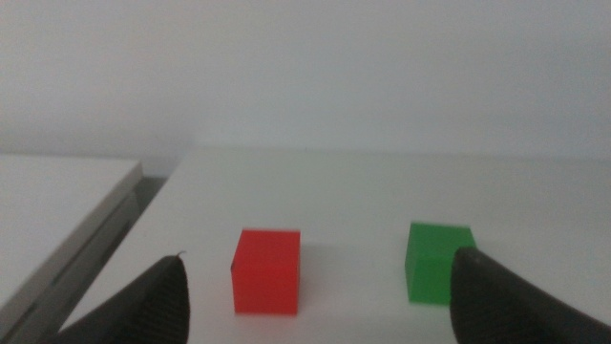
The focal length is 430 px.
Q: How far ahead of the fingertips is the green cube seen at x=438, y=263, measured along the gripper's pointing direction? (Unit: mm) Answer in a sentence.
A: In the pointing direction, the distance still to close between the jaws and the green cube seen at x=438, y=263 is 213 millimetres.
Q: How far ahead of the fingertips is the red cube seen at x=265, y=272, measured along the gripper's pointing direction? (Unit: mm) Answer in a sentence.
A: In the pointing direction, the distance still to close between the jaws and the red cube seen at x=265, y=272 is 194 millimetres.
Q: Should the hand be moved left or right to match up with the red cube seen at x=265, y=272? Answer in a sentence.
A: To grasp the red cube seen at x=265, y=272, the jaws have to slide left.
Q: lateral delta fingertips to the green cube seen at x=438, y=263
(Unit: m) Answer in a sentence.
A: The side-to-side move that centers the gripper on the green cube seen at x=438, y=263 is 0.108 metres right.
